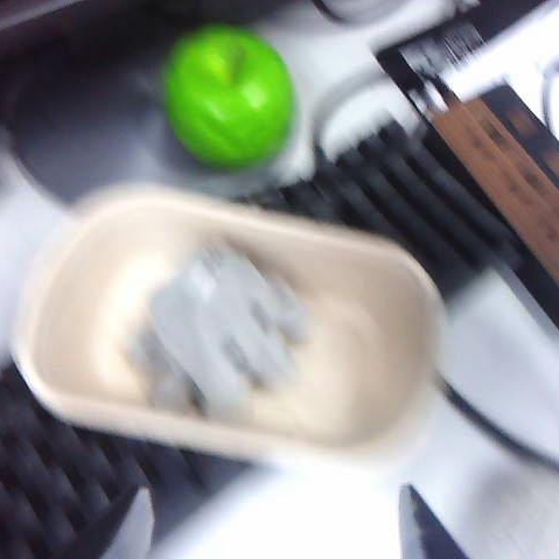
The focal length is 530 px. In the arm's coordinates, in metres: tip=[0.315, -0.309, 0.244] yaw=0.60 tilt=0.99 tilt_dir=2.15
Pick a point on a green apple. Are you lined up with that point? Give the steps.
Green apple: at (229, 97)
Where the gripper would land if lowered straight down: (287, 537)
Offset right in the image ~ -0.045 m
Offset up in the image ~ 0.223 m
Image right, in the arm's axes = (cos(yaw), sin(yaw)) = (cos(0.60), sin(0.60)) = (0.825, 0.565)
Image up, in the arm's axes = (-sin(yaw), cos(yaw)) = (-0.565, 0.825)
Move = offset right * image right + offset up * image up = -0.045 * (0.825, 0.565) + 0.223 * (-0.565, 0.825) = (-0.163, 0.159) m
Target = tip + move = (0.315, -0.309) + (-0.163, 0.159) = (0.152, -0.150) m
Length of the move = sqrt((-0.163)**2 + 0.159**2) = 0.228 m
Lined up (within 0.02 m)? 0.228 >= 0.02, so no
